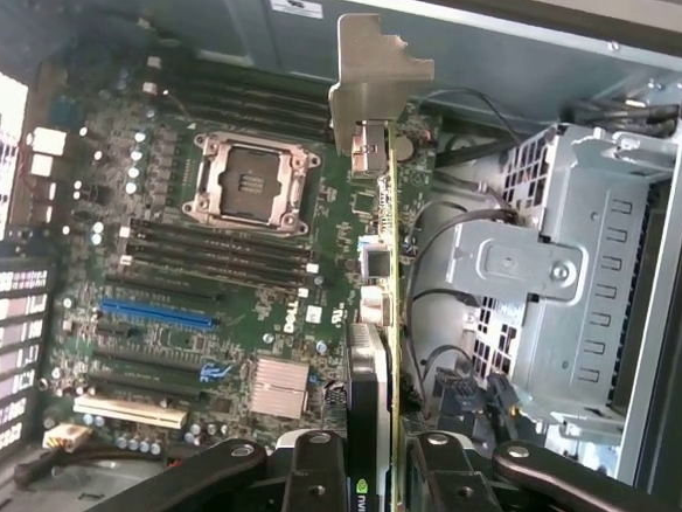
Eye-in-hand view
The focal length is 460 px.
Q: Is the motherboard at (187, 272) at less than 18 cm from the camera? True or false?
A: False.
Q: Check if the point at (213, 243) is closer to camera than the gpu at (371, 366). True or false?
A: False.
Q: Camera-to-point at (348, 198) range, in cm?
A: 37.7
